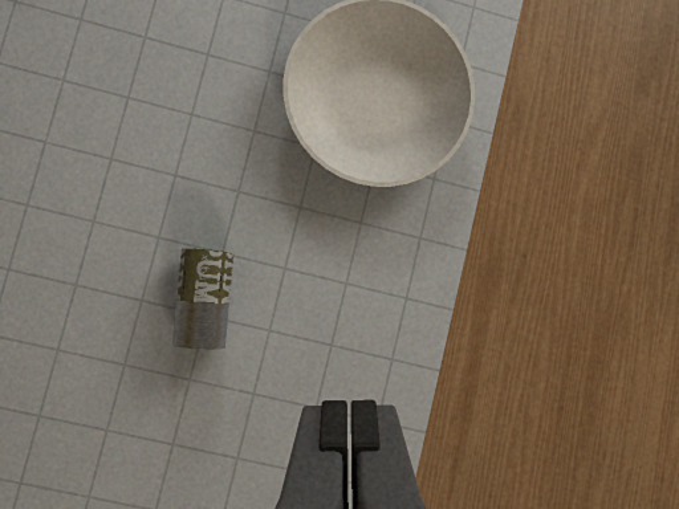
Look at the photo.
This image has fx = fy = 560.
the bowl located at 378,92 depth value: 387 mm.
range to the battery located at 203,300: 339 mm.
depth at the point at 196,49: 380 mm.
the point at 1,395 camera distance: 355 mm.
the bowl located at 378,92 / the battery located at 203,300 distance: 185 mm.
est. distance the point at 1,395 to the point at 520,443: 346 mm.
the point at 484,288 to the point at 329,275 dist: 110 mm.
